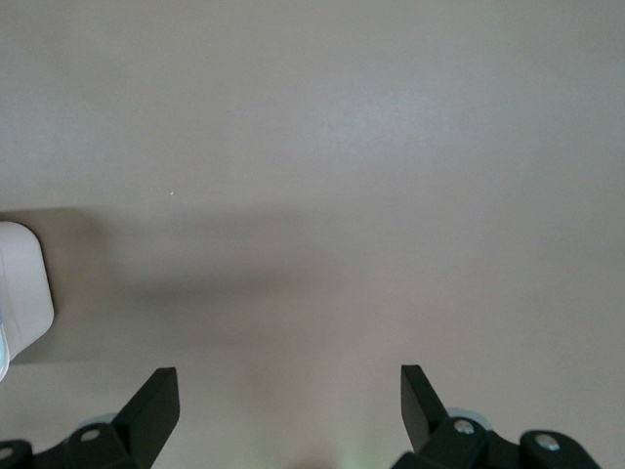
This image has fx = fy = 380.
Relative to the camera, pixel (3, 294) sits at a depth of 49.5 centimeters.
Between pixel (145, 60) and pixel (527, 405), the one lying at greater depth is pixel (527, 405).
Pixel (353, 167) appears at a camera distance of 56.8 centimeters.
